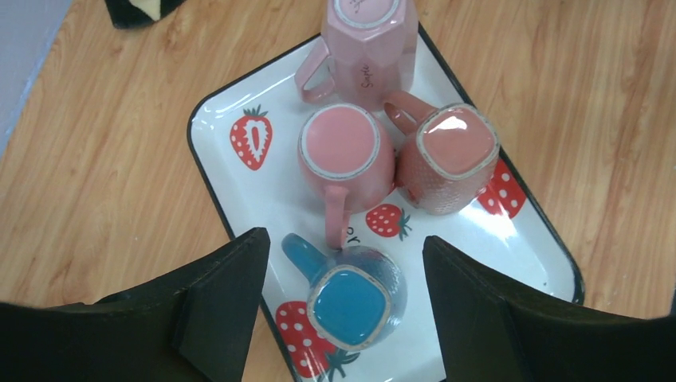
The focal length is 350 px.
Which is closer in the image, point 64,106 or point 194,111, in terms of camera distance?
point 194,111

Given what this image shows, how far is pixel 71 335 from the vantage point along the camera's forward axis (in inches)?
1.86

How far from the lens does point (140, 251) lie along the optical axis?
361mm

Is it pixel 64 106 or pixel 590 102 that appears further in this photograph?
pixel 64 106

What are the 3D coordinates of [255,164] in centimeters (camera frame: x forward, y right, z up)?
(35.6, -9.2, 3.1)

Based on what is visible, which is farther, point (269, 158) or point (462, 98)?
point (269, 158)

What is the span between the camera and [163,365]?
67 millimetres

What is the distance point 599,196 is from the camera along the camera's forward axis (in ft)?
1.028

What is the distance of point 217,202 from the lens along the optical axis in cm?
34.1

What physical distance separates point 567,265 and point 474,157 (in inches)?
5.98

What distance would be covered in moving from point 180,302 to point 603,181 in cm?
36.7

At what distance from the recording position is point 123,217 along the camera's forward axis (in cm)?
36.9

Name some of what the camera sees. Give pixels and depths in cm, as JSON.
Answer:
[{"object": "square-based salmon mug", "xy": [450, 155], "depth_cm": 23.1}, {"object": "blue mug", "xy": [351, 306], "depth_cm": 22.3}, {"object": "faceted pale pink mug", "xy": [370, 48], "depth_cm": 25.1}, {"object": "round pink mug", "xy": [344, 148], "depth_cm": 24.0}, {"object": "strawberry tray", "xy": [264, 191], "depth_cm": 35.1}]

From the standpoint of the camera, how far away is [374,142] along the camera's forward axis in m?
0.238

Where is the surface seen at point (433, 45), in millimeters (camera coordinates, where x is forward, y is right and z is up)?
(337, 88, 147)

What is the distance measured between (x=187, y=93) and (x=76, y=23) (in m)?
0.183

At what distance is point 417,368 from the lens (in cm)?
30.8

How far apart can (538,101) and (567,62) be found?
5.0 centimetres
